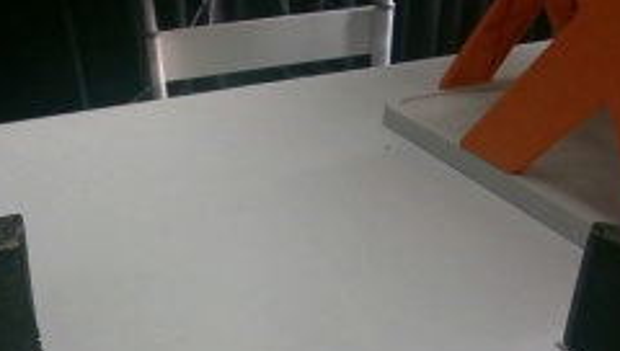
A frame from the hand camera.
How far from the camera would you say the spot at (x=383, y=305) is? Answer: 0.203m
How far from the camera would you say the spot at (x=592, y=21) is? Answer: 0.217m
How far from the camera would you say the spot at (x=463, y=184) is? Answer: 0.287m
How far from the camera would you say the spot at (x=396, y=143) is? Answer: 0.333m
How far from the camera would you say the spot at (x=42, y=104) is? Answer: 1.851m
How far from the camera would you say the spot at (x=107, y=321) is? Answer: 0.192m
